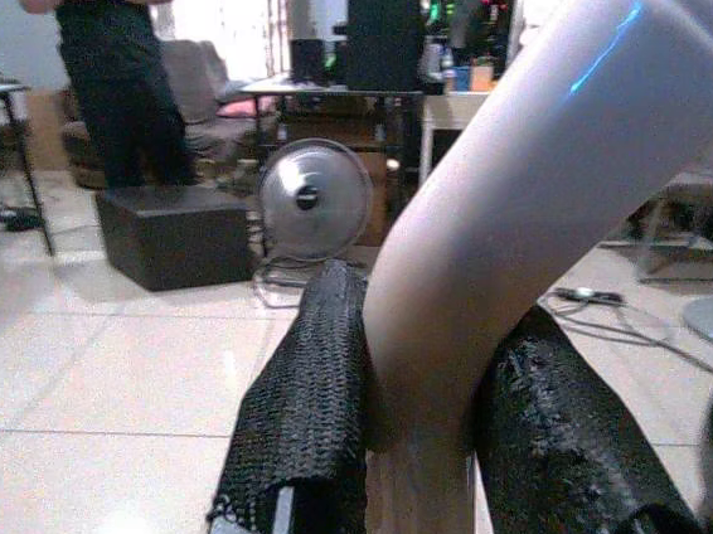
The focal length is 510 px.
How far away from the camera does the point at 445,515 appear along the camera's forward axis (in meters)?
0.089

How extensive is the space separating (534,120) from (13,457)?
4.296ft

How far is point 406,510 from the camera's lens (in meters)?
0.089

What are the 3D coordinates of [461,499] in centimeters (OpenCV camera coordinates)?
(1.8, 4.0, 8.8)

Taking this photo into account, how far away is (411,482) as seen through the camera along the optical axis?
84mm

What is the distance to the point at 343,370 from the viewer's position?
2.56 inches

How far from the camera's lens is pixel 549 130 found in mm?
61

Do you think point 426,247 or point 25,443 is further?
point 25,443

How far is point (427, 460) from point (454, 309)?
0.093 feet

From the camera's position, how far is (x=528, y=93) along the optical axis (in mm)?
63

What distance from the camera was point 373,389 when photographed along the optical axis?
2.97 inches

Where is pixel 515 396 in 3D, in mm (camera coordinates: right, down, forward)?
(20, 16, 65)

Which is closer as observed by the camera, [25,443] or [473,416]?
[473,416]

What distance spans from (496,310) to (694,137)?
0.033 m

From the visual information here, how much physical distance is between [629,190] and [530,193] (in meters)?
0.013

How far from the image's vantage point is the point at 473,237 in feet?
0.211

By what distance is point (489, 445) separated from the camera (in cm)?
7.0

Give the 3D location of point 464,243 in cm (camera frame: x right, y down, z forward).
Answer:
(1.4, -0.3, 6.5)

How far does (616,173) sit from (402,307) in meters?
0.032

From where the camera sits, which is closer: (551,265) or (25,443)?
(551,265)

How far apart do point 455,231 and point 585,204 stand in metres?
0.016
